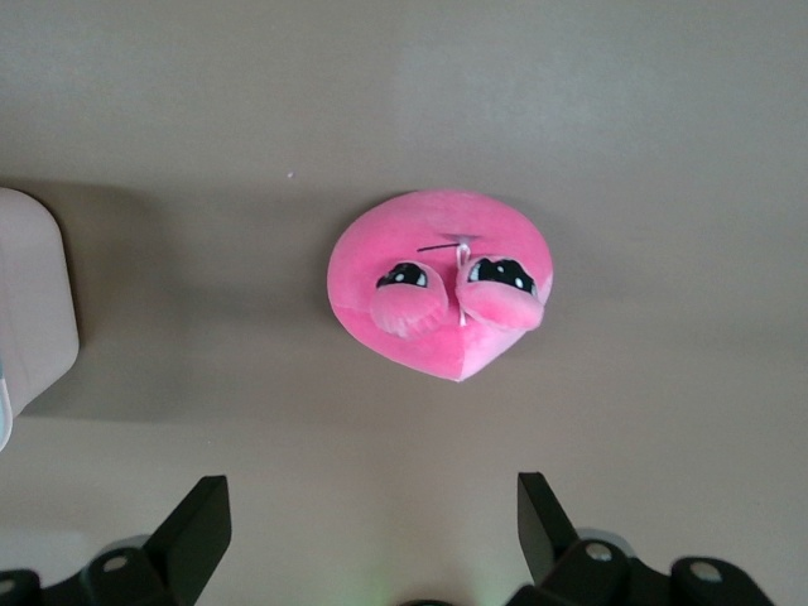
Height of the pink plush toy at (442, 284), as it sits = 19.3 cm
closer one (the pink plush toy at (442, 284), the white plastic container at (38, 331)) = The pink plush toy
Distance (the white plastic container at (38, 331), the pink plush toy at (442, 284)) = 36.5 cm
